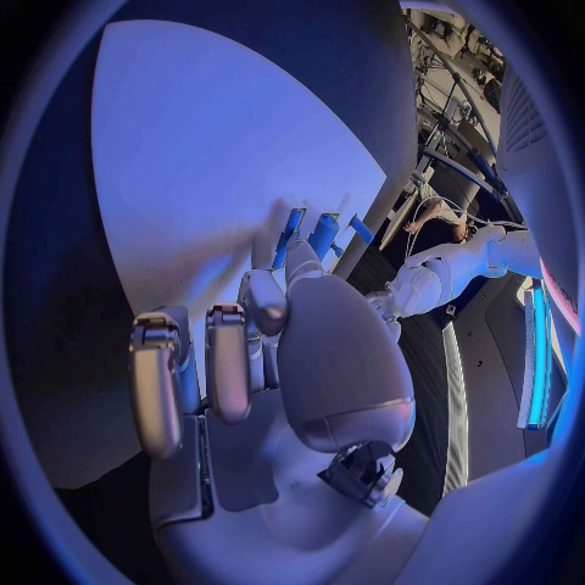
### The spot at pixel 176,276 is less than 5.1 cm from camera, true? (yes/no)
No

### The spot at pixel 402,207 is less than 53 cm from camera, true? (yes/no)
No

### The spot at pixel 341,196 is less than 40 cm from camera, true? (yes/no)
Yes

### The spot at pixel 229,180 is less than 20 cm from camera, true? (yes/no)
Yes

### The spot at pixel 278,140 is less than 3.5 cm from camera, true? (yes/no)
No

